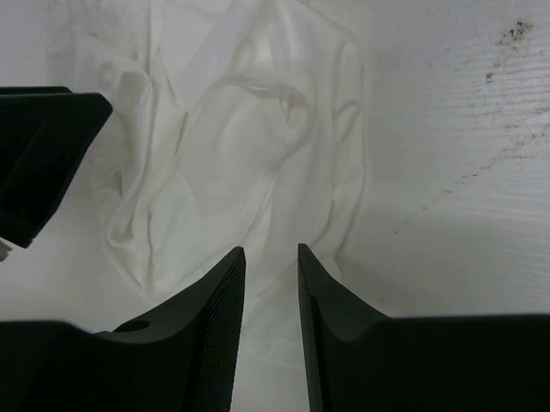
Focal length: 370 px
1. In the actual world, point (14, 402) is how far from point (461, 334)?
Roughly 3.8 cm.
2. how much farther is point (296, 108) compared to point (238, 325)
Estimated 6.7 cm.
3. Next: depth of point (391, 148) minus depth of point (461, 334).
Roughly 13.6 cm.
